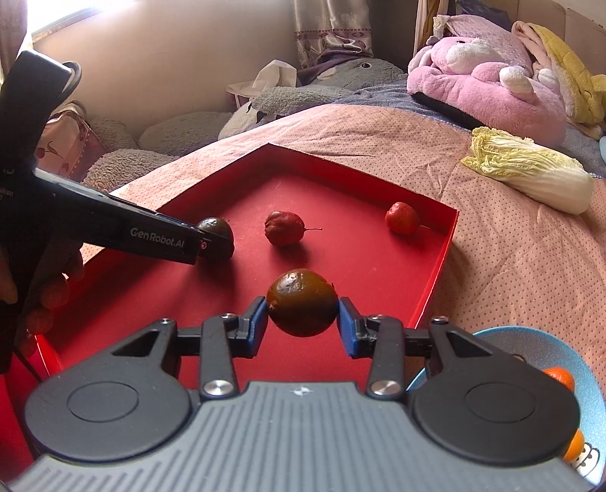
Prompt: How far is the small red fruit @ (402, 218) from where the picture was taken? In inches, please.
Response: 9.8

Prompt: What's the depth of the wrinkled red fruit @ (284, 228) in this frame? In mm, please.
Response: 237

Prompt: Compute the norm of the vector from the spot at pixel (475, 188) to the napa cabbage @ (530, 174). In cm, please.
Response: 9.0

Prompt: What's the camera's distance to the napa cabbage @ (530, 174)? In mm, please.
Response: 276

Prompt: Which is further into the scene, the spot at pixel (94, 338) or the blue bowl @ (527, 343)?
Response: spot at pixel (94, 338)

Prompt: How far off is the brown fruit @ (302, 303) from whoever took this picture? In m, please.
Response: 0.129

